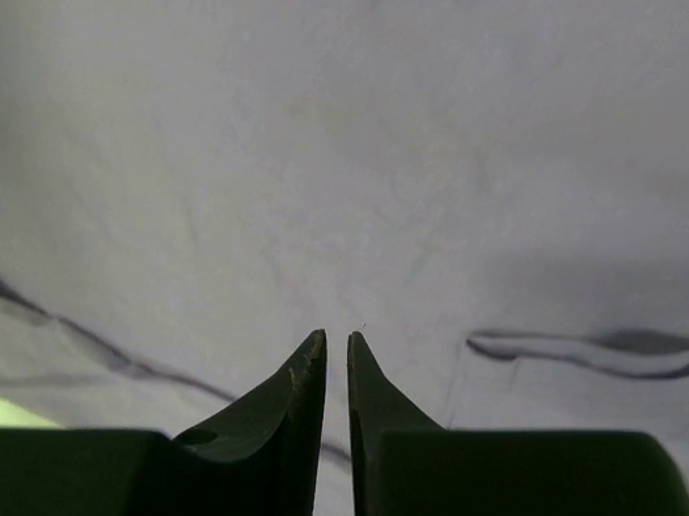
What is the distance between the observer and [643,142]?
0.190 m

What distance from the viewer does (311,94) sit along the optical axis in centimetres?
25.1

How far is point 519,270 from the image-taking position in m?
0.222

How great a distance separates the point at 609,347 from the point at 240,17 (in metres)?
0.232

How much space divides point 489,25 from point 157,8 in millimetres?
182

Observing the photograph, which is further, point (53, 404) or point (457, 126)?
point (53, 404)

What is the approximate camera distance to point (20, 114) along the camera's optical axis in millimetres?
361

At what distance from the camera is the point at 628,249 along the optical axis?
0.655ft

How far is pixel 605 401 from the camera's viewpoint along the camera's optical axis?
216 mm

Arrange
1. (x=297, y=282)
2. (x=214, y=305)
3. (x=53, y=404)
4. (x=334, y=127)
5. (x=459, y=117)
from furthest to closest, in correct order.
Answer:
1. (x=53, y=404)
2. (x=214, y=305)
3. (x=297, y=282)
4. (x=334, y=127)
5. (x=459, y=117)

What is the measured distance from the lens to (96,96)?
321mm

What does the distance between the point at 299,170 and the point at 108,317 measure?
0.645 feet

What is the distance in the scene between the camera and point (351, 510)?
0.297 metres

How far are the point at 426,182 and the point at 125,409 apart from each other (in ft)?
0.942

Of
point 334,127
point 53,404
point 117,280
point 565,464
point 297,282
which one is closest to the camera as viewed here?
point 565,464

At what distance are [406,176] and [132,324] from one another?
22.5 centimetres

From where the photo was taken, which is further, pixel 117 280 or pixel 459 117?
pixel 117 280

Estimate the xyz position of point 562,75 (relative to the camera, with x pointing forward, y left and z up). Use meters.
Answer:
(0.198, -0.084, 0.071)

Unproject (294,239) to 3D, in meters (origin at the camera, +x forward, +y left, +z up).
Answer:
(0.274, 0.027, 0.010)

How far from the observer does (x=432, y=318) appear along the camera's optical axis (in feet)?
0.807

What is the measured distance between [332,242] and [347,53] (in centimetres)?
9.0

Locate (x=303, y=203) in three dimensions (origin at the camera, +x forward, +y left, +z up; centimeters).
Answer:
(26.7, 2.1, 2.8)
